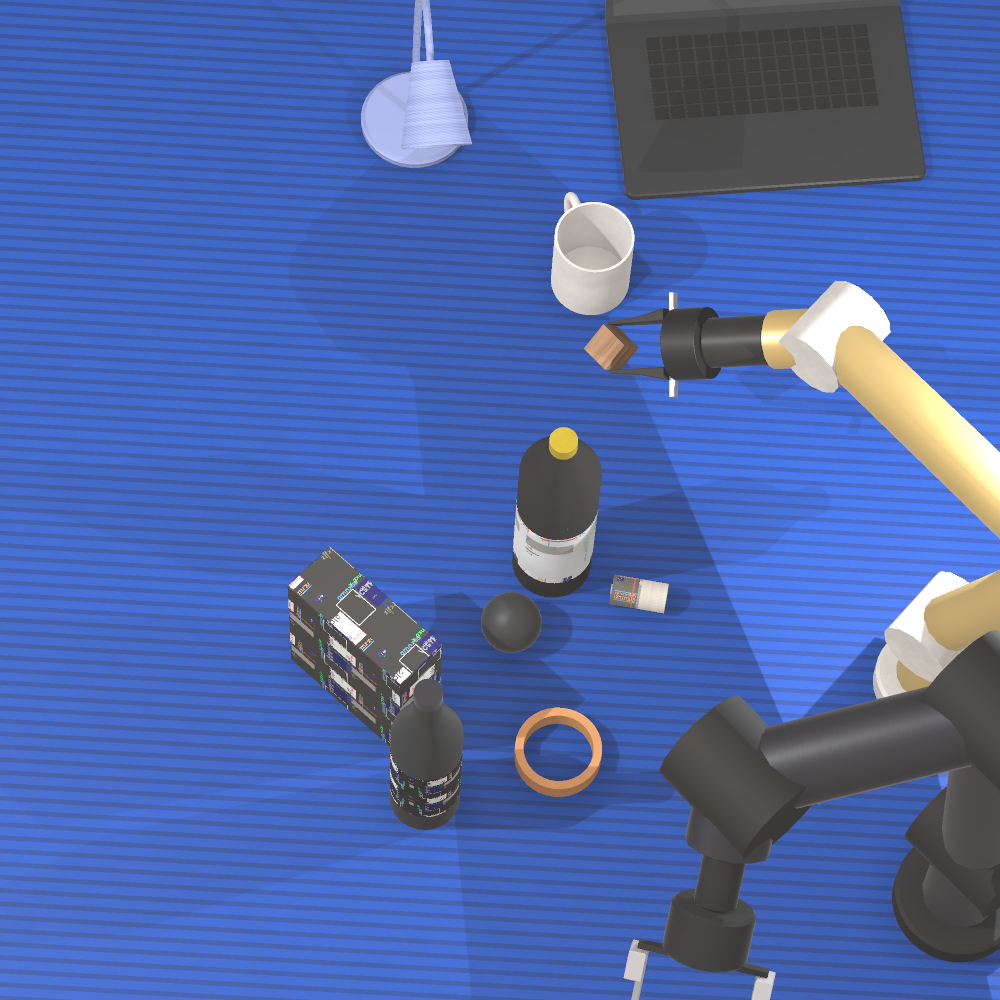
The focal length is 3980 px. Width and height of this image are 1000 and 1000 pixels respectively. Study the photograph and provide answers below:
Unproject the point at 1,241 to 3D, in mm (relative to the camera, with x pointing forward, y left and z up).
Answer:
(4573, 572, 297)

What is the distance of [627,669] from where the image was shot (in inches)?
172.15

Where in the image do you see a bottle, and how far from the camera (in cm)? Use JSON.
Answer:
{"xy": [426, 759], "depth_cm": 411.0}

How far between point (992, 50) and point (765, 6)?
0.27m

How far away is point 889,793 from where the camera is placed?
4.32 metres

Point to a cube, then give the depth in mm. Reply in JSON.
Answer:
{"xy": [611, 347], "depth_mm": 4283}

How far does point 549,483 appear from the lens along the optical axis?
4.18 meters

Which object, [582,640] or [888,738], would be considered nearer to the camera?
[888,738]

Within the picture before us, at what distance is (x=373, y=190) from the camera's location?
4.62 m

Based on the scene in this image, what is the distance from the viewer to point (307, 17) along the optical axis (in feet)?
15.45

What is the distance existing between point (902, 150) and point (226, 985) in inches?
50.00

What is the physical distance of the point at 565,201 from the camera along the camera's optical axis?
178.97 inches

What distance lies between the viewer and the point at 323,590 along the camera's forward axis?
4181 millimetres

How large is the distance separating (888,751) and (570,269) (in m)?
1.00

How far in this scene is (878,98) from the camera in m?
4.67

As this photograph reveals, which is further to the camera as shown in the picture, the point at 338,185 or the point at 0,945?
the point at 338,185

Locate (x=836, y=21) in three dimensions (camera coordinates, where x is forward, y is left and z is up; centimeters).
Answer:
(471.5, -39.8, 56.7)

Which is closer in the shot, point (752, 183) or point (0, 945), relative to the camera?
point (0, 945)

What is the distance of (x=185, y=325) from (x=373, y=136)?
0.32 m
